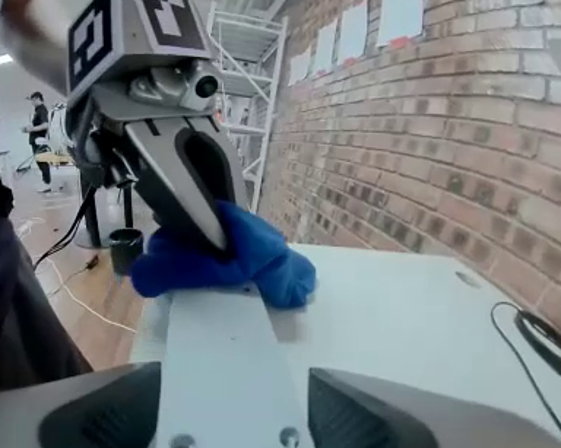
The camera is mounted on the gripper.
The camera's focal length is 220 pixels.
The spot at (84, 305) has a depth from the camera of 0.828 m.
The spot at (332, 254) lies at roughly 0.312 m from the camera.
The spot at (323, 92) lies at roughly 1.088 m from the camera.
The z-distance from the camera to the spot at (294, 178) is 1.369 m.
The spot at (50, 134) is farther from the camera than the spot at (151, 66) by 0.754 m.
